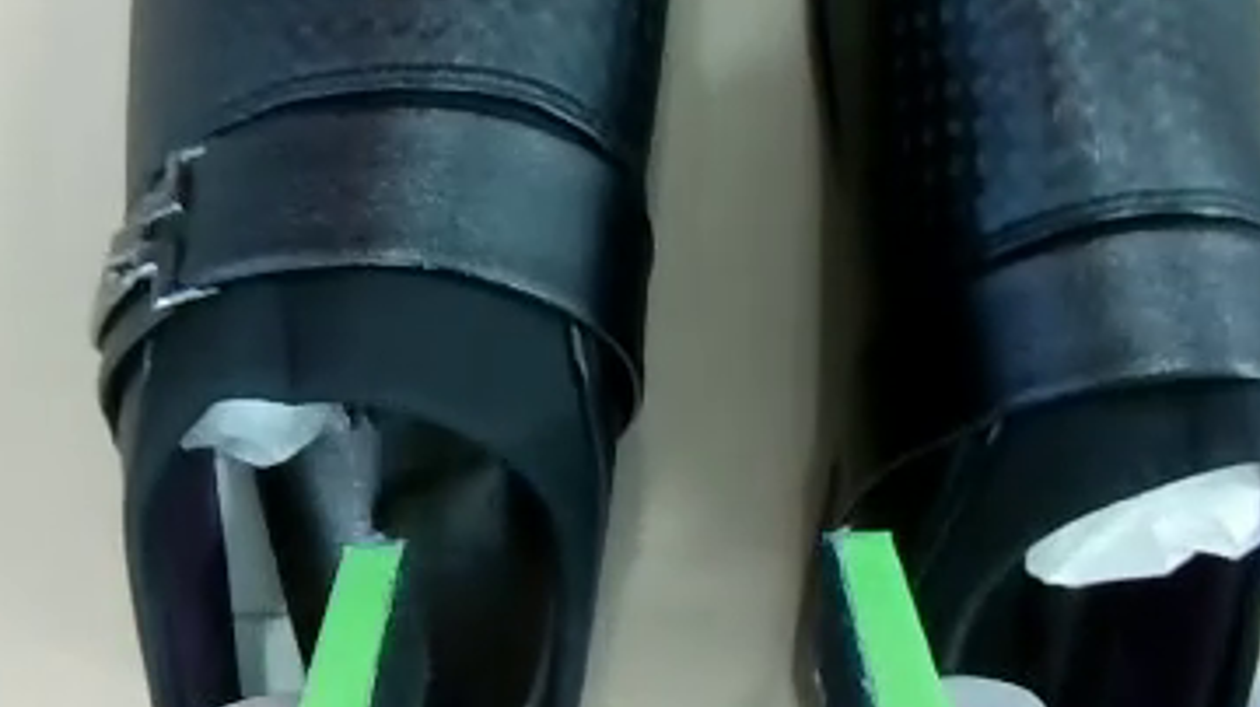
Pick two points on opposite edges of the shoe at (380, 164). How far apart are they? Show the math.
Physical size ≈ 7.2 cm
Opposite edges: (131, 143), (644, 187)
Size in the image = sqrt((644 - 131)^2 + (187 - 143)^2) = 515 px
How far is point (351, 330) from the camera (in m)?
0.141
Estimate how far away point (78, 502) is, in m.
0.244
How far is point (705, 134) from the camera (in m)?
0.237
